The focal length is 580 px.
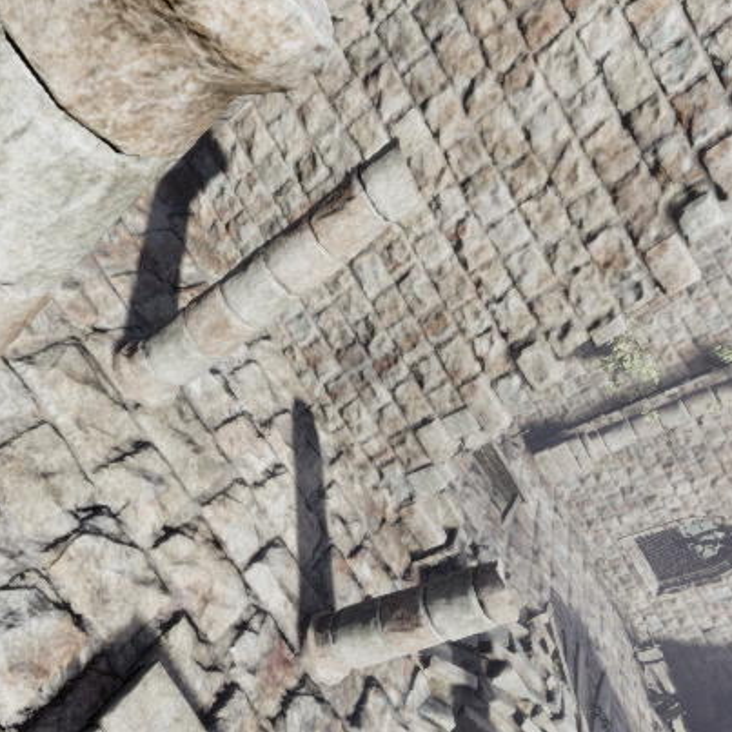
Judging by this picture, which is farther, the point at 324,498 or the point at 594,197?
the point at 324,498

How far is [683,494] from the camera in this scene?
1660 cm

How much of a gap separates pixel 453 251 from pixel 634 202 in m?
1.94

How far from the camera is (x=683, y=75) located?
6289 millimetres

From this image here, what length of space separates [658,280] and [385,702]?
5580 mm

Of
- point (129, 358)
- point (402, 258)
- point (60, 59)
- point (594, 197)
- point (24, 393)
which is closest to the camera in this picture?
point (60, 59)

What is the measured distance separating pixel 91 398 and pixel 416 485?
184 inches

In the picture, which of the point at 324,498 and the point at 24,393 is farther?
the point at 324,498

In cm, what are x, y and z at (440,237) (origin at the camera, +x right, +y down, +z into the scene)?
(86, -151, 727)

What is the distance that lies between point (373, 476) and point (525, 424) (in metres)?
10.1

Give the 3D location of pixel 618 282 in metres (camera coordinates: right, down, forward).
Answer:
(2.76, -0.88, 6.84)

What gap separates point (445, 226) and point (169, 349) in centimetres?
368

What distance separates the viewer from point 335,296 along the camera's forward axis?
788 centimetres

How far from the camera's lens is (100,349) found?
18.2 ft

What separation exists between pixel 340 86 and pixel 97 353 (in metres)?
4.29

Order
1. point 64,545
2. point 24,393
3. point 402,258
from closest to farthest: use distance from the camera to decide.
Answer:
point 64,545
point 24,393
point 402,258

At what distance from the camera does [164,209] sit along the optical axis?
25.1 ft

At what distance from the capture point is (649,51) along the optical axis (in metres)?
6.33

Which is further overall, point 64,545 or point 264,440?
point 264,440

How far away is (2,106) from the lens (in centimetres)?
111

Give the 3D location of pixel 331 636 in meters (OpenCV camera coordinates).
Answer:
(-0.36, 2.77, 5.68)

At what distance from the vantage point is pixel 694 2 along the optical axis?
20.2 feet

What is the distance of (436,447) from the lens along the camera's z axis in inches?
312
